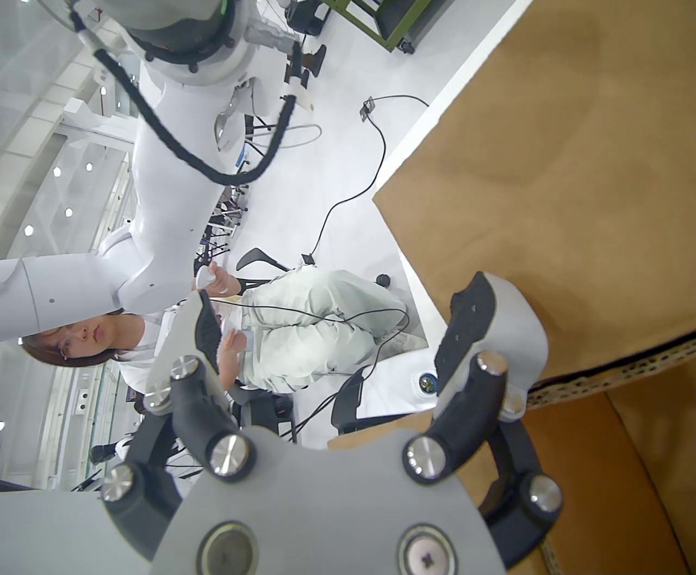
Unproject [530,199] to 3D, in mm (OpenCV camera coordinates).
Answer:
(80, -33, 101)

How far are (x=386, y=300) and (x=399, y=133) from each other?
3.215ft

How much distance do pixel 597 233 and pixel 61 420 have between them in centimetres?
462.9

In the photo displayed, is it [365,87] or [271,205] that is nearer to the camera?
[365,87]

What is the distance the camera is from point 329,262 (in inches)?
68.87

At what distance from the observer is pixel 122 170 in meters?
4.110

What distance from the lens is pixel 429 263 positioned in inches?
5.61

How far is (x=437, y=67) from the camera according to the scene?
1224mm

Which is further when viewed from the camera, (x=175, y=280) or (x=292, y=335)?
(x=292, y=335)

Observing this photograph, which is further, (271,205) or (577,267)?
(271,205)

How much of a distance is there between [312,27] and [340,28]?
467 mm

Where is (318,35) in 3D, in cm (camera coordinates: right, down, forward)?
(-18.6, -258.2, 255.9)

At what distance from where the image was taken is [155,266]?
33.6cm

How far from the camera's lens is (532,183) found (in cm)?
10.0

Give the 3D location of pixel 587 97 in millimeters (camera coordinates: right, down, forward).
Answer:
(92, -67, 83)

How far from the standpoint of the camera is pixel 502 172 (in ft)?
0.361

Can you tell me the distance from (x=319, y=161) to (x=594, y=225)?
7.445 ft

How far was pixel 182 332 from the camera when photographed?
93 millimetres

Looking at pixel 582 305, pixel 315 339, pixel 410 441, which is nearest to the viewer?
pixel 410 441

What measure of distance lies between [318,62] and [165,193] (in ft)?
9.791

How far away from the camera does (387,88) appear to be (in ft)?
5.025

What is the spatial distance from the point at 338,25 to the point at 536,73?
3172 mm

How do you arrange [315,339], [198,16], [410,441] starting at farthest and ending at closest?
[315,339], [198,16], [410,441]
